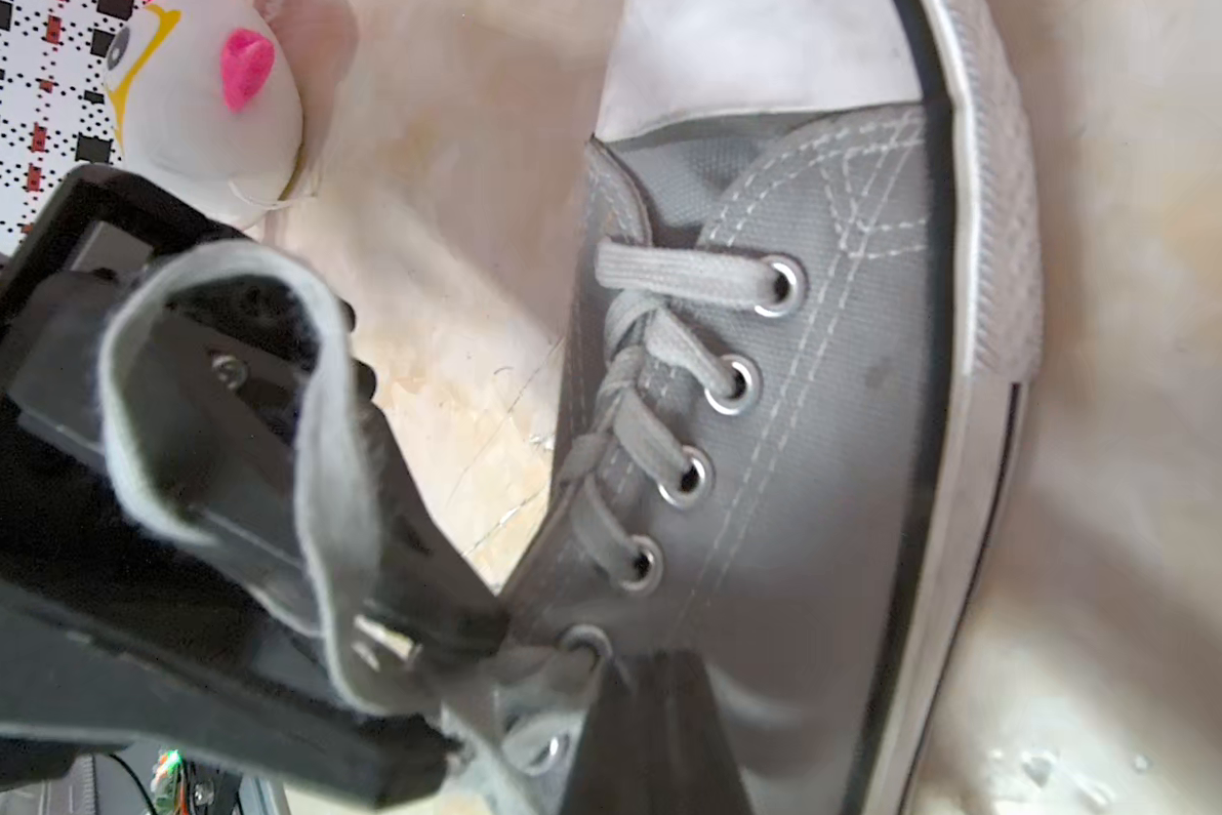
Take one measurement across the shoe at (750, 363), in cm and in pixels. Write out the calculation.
Real span ≈ 8.1 cm
Endpoints: (569, 329), (1019, 414)
Span in the image = √((1019 - 569)² + (414 - 329)²) = 458 px
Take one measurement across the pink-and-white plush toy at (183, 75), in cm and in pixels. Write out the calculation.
Real span ≈ 9.1 cm
Endpoints: (104, 90), (280, 57)
Span in the image = √((280 - 104)² + (90 - 57)²) = 179 px
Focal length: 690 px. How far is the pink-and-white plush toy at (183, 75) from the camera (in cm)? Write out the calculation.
Depth = focal length × real span / span in the image = 690 × 9.1 / 179 = 35.1 cm
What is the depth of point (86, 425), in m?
0.11
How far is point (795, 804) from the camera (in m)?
0.11
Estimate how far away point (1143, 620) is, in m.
0.10
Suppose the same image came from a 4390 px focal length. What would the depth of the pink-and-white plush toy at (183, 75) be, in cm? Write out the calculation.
Depth = focal length × real span / span in the image = 4390 × 9.1 / 179 = 223.2 cm
